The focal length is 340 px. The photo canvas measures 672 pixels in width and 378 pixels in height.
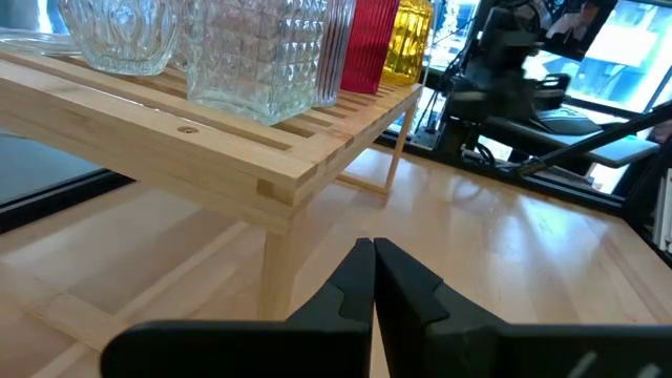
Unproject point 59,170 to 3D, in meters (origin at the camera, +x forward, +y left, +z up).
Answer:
(0.377, 0.314, 0.024)

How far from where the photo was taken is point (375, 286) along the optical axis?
0.077 metres

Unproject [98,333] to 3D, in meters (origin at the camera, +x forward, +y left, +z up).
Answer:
(0.228, 0.163, -0.096)

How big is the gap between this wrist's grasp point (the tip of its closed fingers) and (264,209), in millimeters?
48

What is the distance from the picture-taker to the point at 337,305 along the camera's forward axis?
6.3 centimetres

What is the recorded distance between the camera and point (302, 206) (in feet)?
0.459

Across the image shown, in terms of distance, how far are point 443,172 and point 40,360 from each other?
61.1 cm

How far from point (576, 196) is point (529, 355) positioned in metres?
0.761

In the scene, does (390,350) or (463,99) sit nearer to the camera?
(390,350)

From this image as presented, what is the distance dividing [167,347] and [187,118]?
0.491ft

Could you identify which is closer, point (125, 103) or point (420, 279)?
point (420, 279)

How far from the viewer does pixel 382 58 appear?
299 millimetres

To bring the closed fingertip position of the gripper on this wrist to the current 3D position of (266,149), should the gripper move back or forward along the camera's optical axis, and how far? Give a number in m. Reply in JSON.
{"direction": "forward", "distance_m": 0.032}

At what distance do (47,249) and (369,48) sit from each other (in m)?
0.322

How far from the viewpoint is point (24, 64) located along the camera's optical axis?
0.599 feet

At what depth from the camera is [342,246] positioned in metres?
0.378

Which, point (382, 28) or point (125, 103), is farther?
point (382, 28)

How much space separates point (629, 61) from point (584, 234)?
238.0 cm

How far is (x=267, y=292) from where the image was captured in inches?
6.04

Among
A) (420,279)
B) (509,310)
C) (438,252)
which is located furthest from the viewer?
(438,252)

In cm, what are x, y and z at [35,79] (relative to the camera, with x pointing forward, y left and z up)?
(16.0, 14.4, 5.4)

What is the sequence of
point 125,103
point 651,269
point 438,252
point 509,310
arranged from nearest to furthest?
point 125,103, point 509,310, point 438,252, point 651,269

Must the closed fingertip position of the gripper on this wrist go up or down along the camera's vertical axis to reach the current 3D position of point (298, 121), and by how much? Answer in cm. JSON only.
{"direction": "up", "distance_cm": 5.8}

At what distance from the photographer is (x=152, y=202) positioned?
376 millimetres

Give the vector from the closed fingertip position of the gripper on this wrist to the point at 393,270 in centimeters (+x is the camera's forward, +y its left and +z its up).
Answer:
(-2.9, -0.3, 0.1)

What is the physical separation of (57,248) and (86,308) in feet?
0.272

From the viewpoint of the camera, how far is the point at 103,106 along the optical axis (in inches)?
5.80
